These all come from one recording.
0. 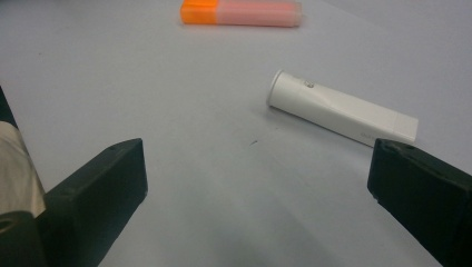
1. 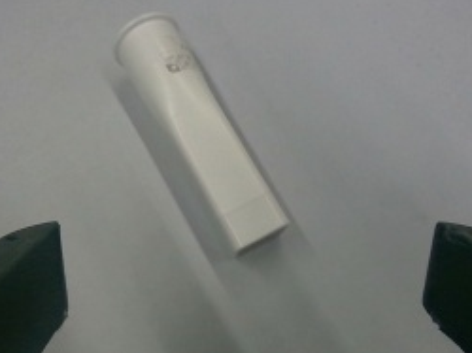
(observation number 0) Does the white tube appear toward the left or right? Right
